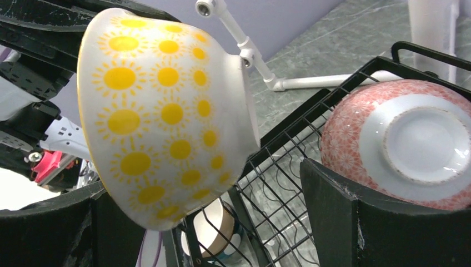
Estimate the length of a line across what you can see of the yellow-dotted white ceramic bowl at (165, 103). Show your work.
Real size ≈ 8.9 cm
Edges: (147, 19), (188, 213)
Size in the image = √((188 − 147)² + (213 − 19)²) = 198 px
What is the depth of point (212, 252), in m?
0.436
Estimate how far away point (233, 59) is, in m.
0.116
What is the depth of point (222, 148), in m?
0.103
